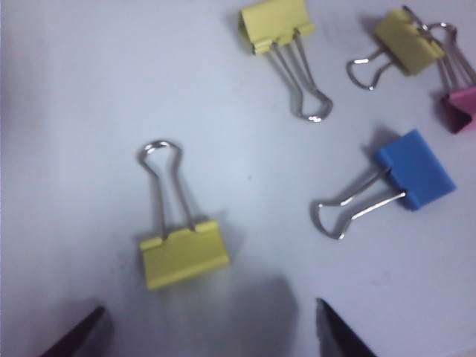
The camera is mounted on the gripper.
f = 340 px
Q1. To crop the blue clip at (x=414, y=179) out of the photo while keeping the pink clip at (x=460, y=108), which edge should you trim from: top or bottom?
A1. bottom

Q2. Pushing a blind up over this picture from the bottom, which disappears first: the pink clip at (x=460, y=108) or the blue clip at (x=414, y=179)?
A2. the blue clip

Q3. If I flick the pink clip at (x=460, y=108) sideways toward whichever left-or-right border of the image is farthest, does it go left or right?
A3. left

